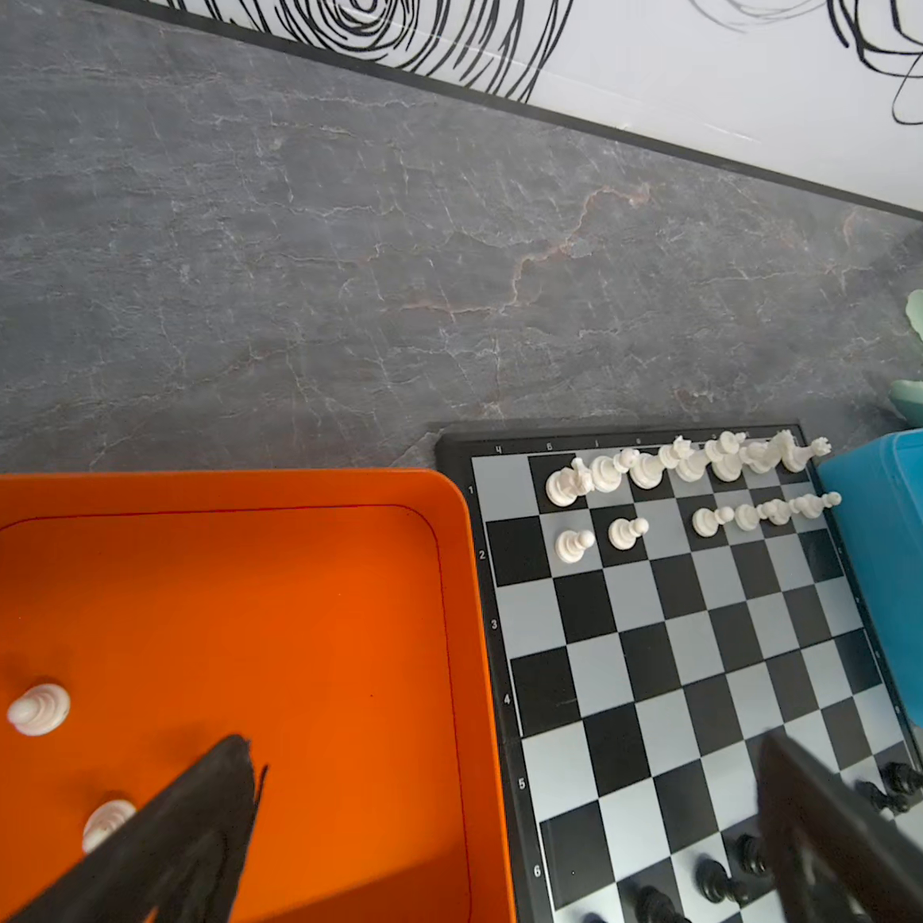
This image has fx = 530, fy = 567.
Which side should the board at pixel (681, 646) be moved toward, right or left in this photo, to come in line with the gripper? Answer: left
So in this frame, is the gripper off to the left or the right of the orange tray at pixel (262, 607)? Answer: right
Looking at the picture, would you say the pawn at pixel (574, 543) is left or right of the orange tray at pixel (262, 607)? Answer: right
Is the orange tray at pixel (262, 607) to the left or right of the white chessman at pixel (627, 531) in the image? Answer: left
